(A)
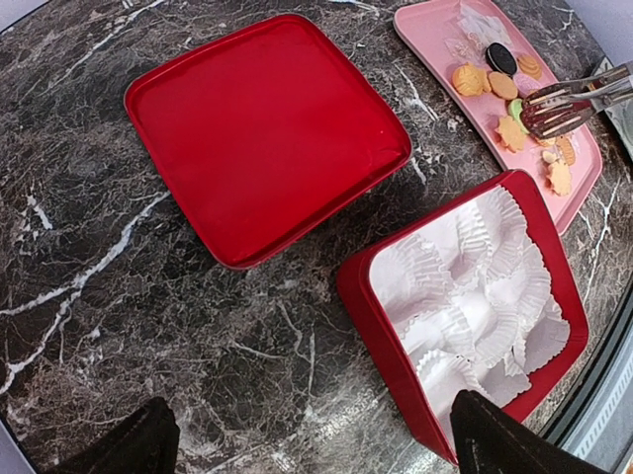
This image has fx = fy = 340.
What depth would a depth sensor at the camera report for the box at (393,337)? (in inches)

7.8 in

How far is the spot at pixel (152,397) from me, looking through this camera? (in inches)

8.2 in

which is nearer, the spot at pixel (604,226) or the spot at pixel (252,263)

the spot at pixel (252,263)

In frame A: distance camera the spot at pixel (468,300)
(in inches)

9.9 in

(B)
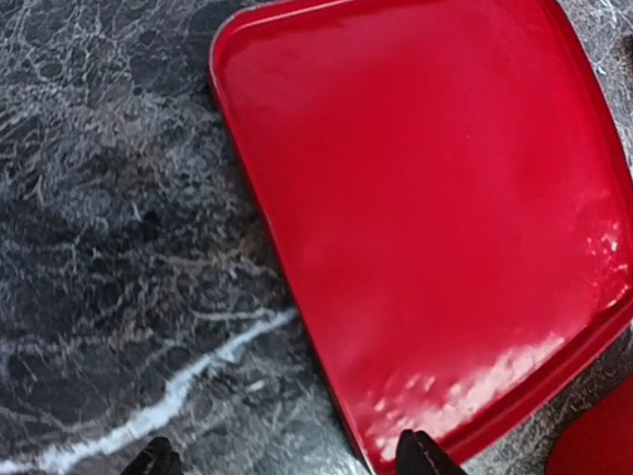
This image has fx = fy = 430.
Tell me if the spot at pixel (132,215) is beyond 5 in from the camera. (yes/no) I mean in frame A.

yes

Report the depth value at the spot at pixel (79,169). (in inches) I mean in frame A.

8.9 in

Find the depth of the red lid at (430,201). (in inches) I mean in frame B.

6.3 in

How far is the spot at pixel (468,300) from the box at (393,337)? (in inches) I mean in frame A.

3.8 in

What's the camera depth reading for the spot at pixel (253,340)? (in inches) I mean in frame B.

5.5 in

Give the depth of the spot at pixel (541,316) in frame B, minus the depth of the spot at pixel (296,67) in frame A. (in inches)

-3.9 in

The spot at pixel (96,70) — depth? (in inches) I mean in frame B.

4.9 in

